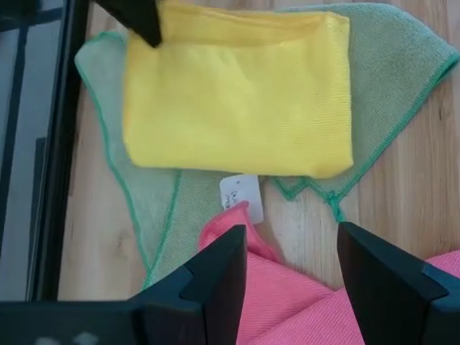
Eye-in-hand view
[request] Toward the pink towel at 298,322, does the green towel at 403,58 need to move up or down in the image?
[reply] Down
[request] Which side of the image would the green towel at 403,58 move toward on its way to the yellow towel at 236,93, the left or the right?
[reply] Left
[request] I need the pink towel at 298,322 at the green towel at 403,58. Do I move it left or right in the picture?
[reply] Right
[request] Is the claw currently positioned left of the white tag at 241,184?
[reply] Nope
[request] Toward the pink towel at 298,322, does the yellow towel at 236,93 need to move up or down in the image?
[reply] Down
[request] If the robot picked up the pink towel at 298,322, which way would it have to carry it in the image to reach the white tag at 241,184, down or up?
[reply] Up
